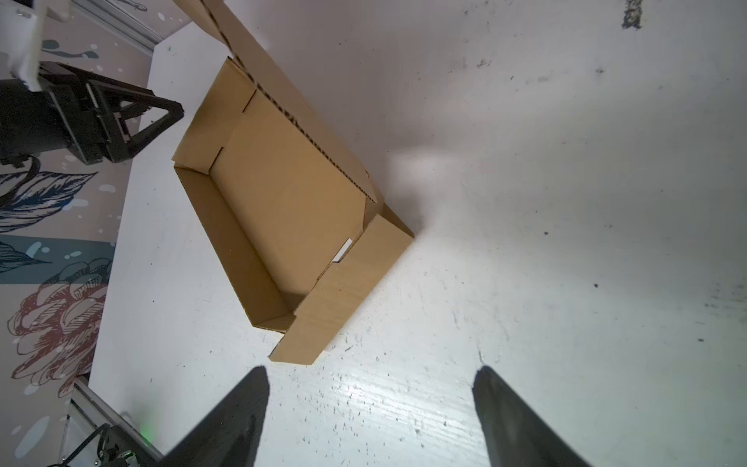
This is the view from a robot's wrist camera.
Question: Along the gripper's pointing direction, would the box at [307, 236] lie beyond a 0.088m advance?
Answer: Yes

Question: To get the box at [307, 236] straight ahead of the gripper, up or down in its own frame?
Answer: Down

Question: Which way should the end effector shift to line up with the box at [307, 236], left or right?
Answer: Left

